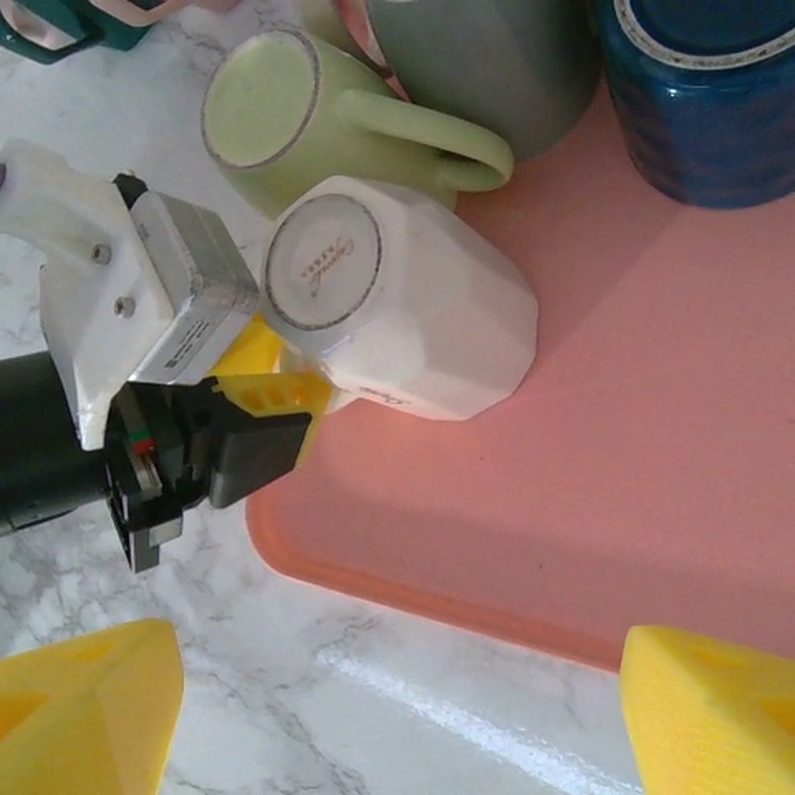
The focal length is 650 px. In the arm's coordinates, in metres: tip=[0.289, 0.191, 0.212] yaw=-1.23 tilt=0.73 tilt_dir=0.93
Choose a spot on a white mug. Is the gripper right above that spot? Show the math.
White mug: at (414, 317)
Spot straight below the gripper: (619, 560)
Gap right in the picture: about -0.043 m
Gap up in the picture: about 0.081 m
Picture right, in the arm's axes = (cos(yaw), sin(yaw)) = (cos(-1.23), sin(-1.23)) = (0.334, -0.942)
Picture up, in the arm's axes = (-sin(yaw), cos(yaw)) = (0.942, 0.334)
Move = gap right * picture right + gap up * picture up = -0.043 * (0.334, -0.942) + 0.081 * (0.942, 0.334) = (0.062, 0.068) m
Target = tip + move = (0.289, 0.191) + (0.062, 0.068) = (0.351, 0.259) m
Distance to move = sqrt(0.062^2 + 0.068^2) = 0.092 m
Lined up (within 0.02 m)? 0.092 >= 0.02, so no
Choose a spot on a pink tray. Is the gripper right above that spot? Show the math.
Pink tray: at (663, 481)
Spot straight below the gripper: (619, 560)
Gap right in the picture: about 0.019 m
Gap up in the picture: about 0.032 m
Picture right, in the arm's axes = (cos(yaw), sin(yaw)) = (cos(-1.23), sin(-1.23)) = (0.334, -0.942)
Picture up, in the arm's axes = (-sin(yaw), cos(yaw)) = (0.942, 0.334)
Move = gap right * picture right + gap up * picture up = 0.019 * (0.334, -0.942) + 0.032 * (0.942, 0.334) = (0.036, -0.007) m
Target = tip + move = (0.289, 0.191) + (0.036, -0.007) = (0.325, 0.184) m
Distance to move = sqrt(0.036^2 + (-0.007)^2) = 0.037 m
Lined up (within 0.02 m)? 0.037 >= 0.02, so no
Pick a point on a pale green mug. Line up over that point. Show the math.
Pale green mug: at (302, 121)
Spot straight below the gripper: (619, 560)
Gap right in the picture: about -0.085 m
Gap up in the picture: about 0.158 m
Picture right, in the arm's axes = (cos(yaw), sin(yaw)) = (cos(-1.23), sin(-1.23)) = (0.334, -0.942)
Picture up, in the arm's axes = (-sin(yaw), cos(yaw)) = (0.942, 0.334)
Move = gap right * picture right + gap up * picture up = -0.085 * (0.334, -0.942) + 0.158 * (0.942, 0.334) = (0.120, 0.133) m
Target = tip + move = (0.289, 0.191) + (0.120, 0.133) = (0.409, 0.324) m
Distance to move = sqrt(0.120^2 + 0.133^2) = 0.179 m
Lined up already (within 0.02 m)? 0.179 >= 0.02, so no
